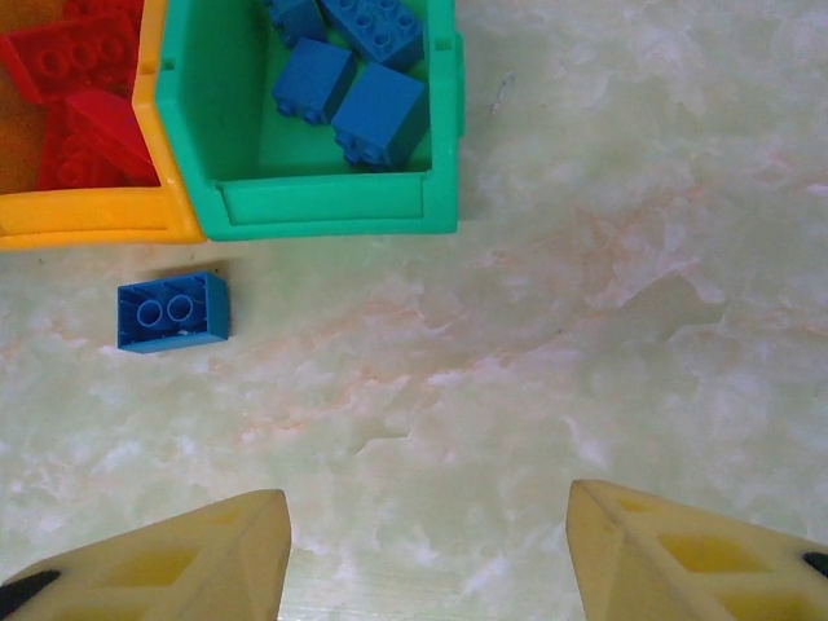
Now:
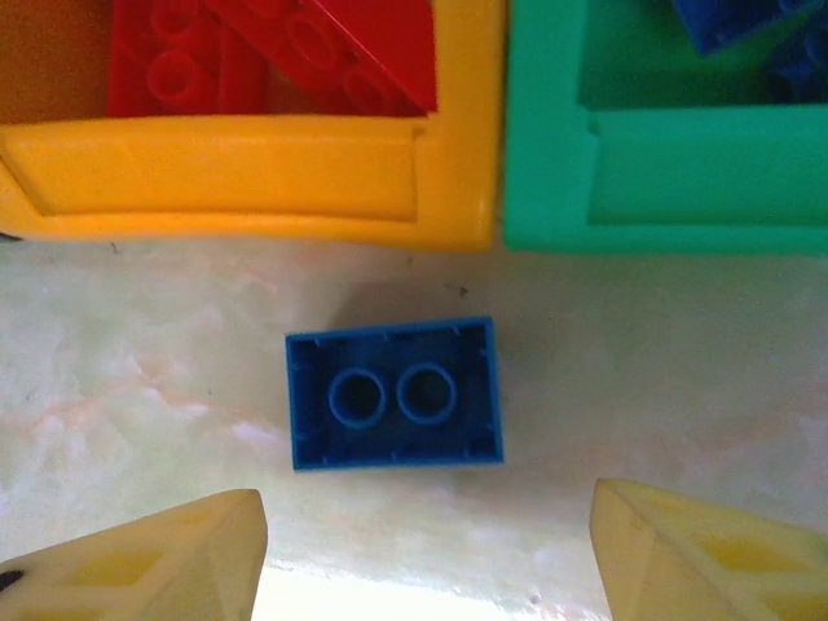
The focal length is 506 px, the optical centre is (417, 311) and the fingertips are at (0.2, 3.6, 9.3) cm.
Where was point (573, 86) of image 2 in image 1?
[202, 172]
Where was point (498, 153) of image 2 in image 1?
[188, 200]
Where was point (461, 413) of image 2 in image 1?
[195, 315]
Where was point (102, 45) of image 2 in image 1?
[37, 160]
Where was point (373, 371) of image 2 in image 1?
[157, 300]
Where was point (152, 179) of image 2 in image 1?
[55, 217]
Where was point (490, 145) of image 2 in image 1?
[183, 196]
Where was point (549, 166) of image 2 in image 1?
[206, 203]
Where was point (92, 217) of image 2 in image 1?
[26, 236]
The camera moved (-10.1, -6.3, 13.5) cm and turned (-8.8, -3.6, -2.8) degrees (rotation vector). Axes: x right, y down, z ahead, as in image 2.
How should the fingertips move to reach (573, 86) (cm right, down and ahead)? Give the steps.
In image 1: (202, 172)
Lens distortion: small
Without the rotation = (202, 172) rotated by (8.8, 3.6, 2.8) degrees = (237, 79)
Parallax in x = 237 - 573 = -336 px
Pixels from centre = 237 - 417 = -180 px
Depth = (focal length × move right - pixels from centre × move ahead) / parallax = (506 × (-10.1) - (-180) × 13.5) / (-336) = (-5110.6 - (-2430)) / (-336) = -2680.6 / (-336) = 8.0 cm
Right of the camera = (x - centre x) × depth / focal length = (573 - 417) × 8.0 / 506 = 2.5 cm
Down from the camera = (y - centre y) × depth / focal length = (86 - 311) × 8.0 / 506 = -3.6 cm
Offset = (right, down, depth) - fingertips = (2.5, -3.6, 8.0) - (0.2, 3.6, 9.3) = (2.3, -7.2, -1.3) cm
If I closed now, would that point be between the fingertips? no
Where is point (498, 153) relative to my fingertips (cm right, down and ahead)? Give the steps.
In image 1: (188, 200)
Lens distortion: small
Without the rotation = (188, 200) rotated by (8.8, 3.6, 2.8) degrees = (223, 108)
Parallax in x = 223 - 498 = -275 px
Pixels from centre = 223 - 417 = -194 px
Depth = (focal length × move right - pixels from centre × move ahead) / parallax = (506 × (-10.1) - (-194) × 13.5) / (-275) = (-5110.6 - (-2619)) / (-275) = -2491.6 / (-275) = 9.1 cm
Right of the camera = (x - centre x) × depth / focal length = (498 - 417) × 9.1 / 506 = 1.5 cm
Down from the camera = (y - centre y) × depth / focal length = (153 - 311) × 9.1 / 506 = -2.8 cm
Offset = (right, down, depth) - fingertips = (1.5, -2.8, 9.1) - (0.2, 3.6, 9.3) = (1.3, -6.4, -0.2) cm
If I closed now, would that point be between the fingertips? no
